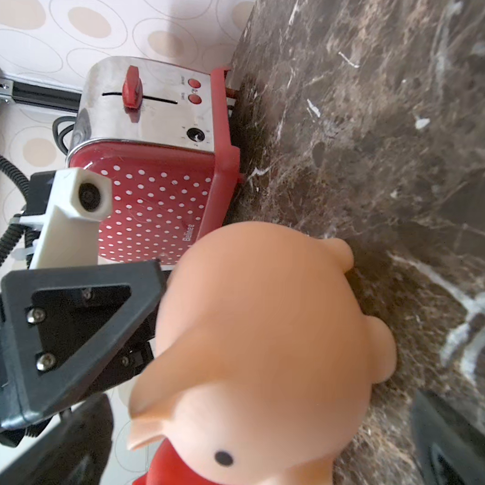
If the photo were cut vertically halfway between the pink pig and the red polka-dot toaster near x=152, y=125, would the pink pig be on the right or left piece?
[1] right [2] left
=> 1
To push the red polka-dot toaster off the farther of the photo's left and right edges, which side of it do I poke, left or right?
[1] right [2] left
=> 2
With a gradient filter shading the upper part of the frame, which of the pink pig or the red polka-dot toaster receives heavier shading?
[1] the red polka-dot toaster [2] the pink pig
=> 1
